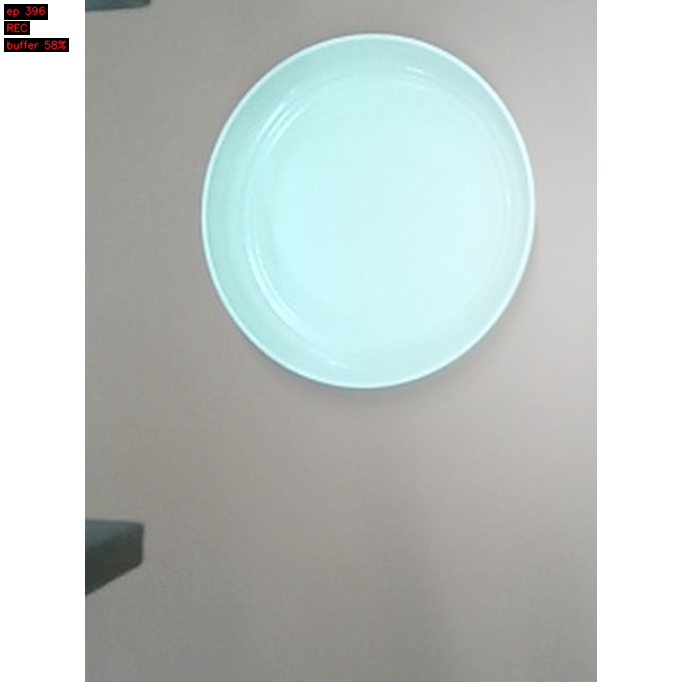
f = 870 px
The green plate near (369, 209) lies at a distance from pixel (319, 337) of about 8.0 cm.
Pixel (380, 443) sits 51.2 cm from the camera.
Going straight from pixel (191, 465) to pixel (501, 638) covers 21.6 cm.
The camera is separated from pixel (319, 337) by 51.4 cm.
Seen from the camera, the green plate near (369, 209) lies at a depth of 51.0 cm.
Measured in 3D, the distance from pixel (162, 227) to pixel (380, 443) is 19.6 cm.
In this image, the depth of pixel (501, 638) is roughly 48.5 cm.
